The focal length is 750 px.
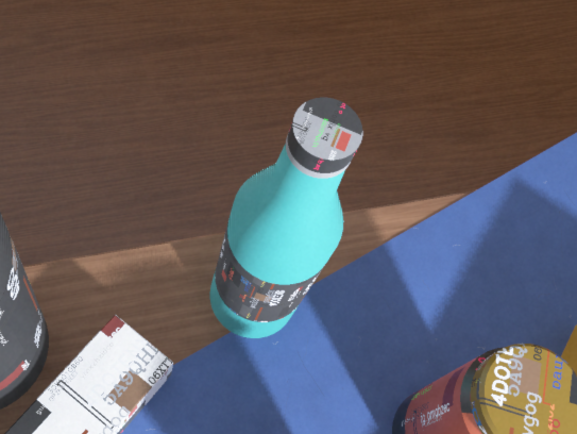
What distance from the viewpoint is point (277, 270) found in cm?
38.8

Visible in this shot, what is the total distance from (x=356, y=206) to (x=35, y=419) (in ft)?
3.607

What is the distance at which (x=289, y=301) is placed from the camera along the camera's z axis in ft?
1.451

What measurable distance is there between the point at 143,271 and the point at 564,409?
28.1cm

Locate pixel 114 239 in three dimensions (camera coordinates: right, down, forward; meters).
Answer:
(-0.318, 0.042, 1.368)

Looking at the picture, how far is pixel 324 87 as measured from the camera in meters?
1.585

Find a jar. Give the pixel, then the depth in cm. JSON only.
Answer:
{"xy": [492, 417], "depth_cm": 37.0}

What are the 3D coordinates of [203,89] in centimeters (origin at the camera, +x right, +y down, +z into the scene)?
(-17.3, -25.9, 153.0)

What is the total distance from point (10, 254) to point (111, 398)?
5.40 inches

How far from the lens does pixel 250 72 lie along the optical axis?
156.6 cm

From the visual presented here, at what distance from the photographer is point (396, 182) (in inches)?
59.98

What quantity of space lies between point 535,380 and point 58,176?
1168mm

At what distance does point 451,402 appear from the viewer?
0.403 meters

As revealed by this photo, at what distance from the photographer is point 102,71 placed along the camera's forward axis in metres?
1.504

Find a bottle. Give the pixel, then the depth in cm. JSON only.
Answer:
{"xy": [285, 222], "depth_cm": 36.2}

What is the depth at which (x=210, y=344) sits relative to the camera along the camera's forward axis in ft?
1.653
